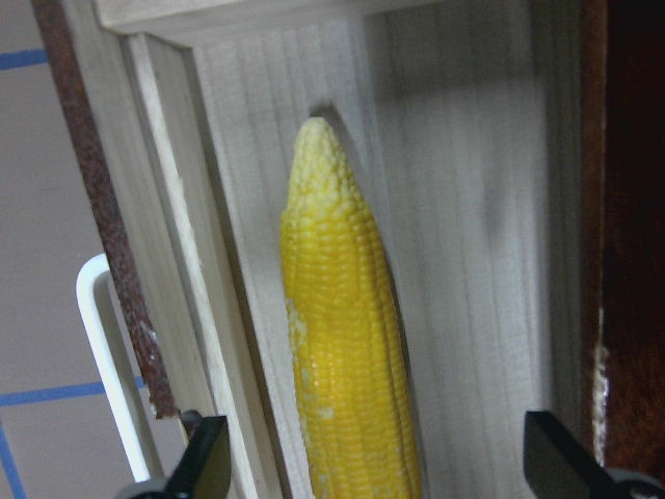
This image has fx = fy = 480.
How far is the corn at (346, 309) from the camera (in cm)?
19.9
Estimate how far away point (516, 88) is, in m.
0.206
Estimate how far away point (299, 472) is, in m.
0.252
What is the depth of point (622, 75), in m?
0.123
